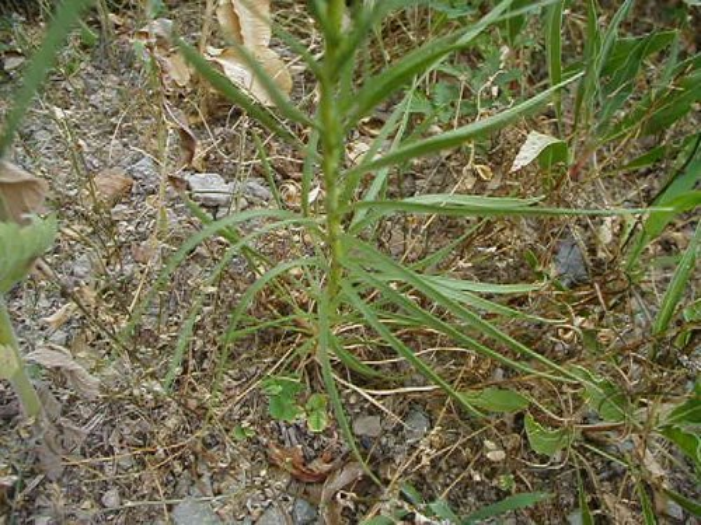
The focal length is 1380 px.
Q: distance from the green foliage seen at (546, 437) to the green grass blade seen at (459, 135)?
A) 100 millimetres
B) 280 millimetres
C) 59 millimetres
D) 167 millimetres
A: D)
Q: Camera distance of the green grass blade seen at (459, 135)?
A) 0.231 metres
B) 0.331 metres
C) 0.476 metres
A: C)
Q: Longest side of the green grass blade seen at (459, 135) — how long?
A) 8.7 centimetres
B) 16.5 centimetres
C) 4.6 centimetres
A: A)
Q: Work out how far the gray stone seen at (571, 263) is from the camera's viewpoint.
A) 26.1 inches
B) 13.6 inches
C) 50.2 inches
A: A)
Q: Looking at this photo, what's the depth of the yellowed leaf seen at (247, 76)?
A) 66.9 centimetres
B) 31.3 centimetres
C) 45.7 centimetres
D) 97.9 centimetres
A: A)
